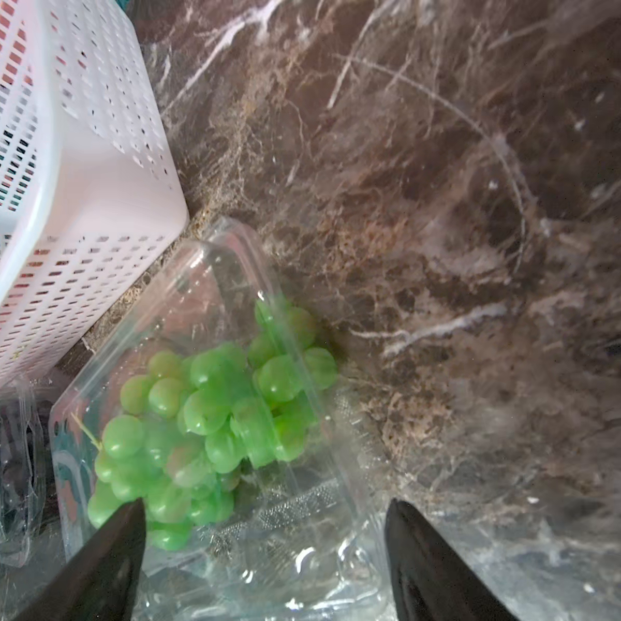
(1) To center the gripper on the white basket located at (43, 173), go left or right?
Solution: Left.
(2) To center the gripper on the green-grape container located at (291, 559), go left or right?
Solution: Right.
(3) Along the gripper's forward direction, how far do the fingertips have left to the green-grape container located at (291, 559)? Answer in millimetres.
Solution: The green-grape container located at (291, 559): 48 mm.
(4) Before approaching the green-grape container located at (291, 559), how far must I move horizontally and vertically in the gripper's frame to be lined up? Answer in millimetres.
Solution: You'd move 15 mm right and 97 mm down.
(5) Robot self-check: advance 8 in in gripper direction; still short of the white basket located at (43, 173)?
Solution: No.
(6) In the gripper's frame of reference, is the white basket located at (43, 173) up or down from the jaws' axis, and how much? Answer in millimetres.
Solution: Move the gripper 75 mm up.
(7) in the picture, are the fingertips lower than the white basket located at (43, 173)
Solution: Yes.
